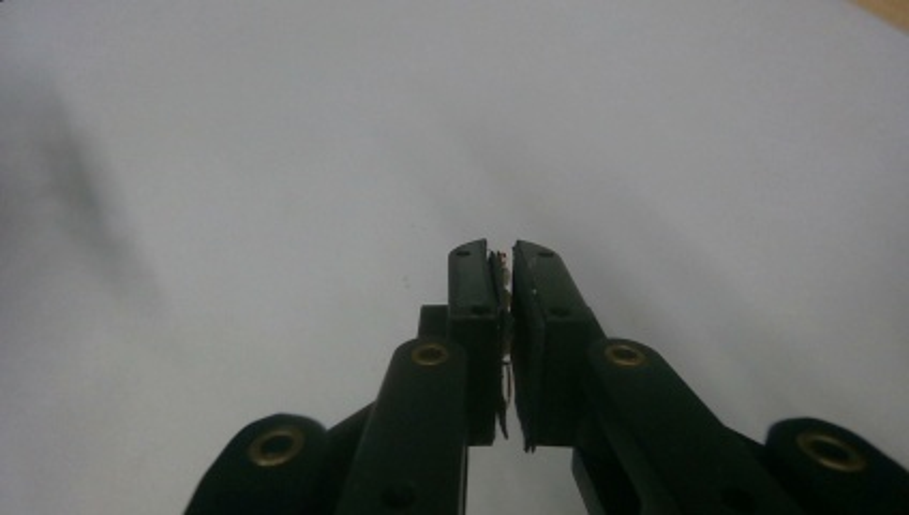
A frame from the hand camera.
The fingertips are 2.4 inches off the work surface.
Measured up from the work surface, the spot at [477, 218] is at 0.0 inches.
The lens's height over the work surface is 6.5 inches.
